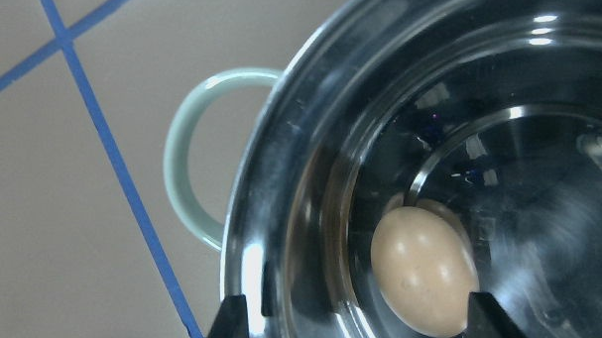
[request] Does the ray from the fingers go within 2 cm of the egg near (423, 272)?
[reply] nope
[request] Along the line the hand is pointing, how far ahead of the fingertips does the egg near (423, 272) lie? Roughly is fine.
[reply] 5 cm
